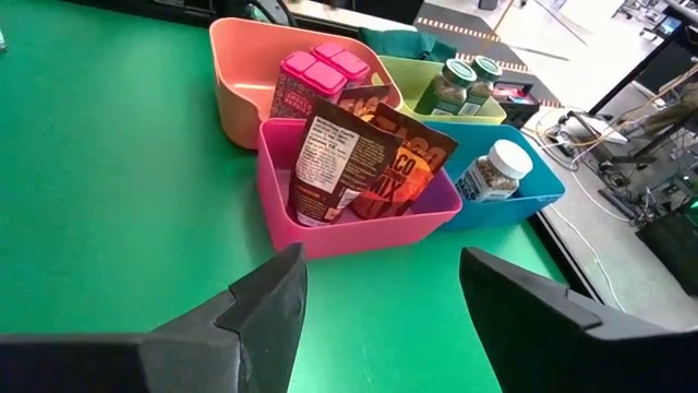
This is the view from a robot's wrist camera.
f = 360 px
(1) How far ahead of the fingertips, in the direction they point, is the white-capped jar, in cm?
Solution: In the gripper's forward direction, the gap from the tips to the white-capped jar measures 26.0 centimeters.
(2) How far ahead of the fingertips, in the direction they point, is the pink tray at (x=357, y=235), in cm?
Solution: In the gripper's forward direction, the gap from the tips to the pink tray at (x=357, y=235) measures 18.4 centimeters.
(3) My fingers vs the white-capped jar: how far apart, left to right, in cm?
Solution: The arm's lateral step to align the jaws with the white-capped jar is 12.9 centimeters to the right.
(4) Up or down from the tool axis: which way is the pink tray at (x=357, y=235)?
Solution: In the gripper frame, the vertical direction toward the pink tray at (x=357, y=235) is down.
